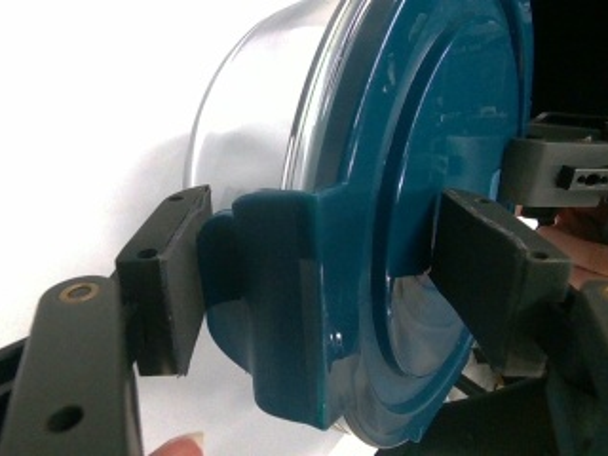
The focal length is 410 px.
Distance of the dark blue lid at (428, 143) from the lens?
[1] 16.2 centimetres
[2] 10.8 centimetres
2
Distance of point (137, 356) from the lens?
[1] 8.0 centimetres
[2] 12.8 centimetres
1
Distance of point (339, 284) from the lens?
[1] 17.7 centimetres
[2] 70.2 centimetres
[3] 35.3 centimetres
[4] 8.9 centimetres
4
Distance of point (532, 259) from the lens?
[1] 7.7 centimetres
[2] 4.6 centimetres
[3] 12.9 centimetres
1
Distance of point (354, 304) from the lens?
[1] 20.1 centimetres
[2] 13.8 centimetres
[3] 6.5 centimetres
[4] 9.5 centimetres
4
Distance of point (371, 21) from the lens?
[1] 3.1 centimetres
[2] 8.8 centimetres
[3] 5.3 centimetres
2
